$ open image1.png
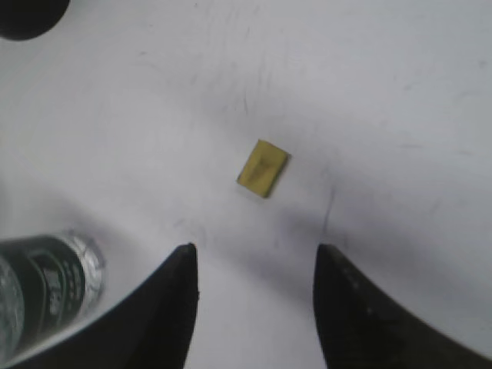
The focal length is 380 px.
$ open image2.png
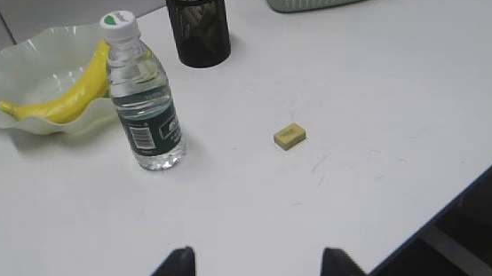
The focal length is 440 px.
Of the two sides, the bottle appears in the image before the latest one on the left.
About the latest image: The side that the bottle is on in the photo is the left.
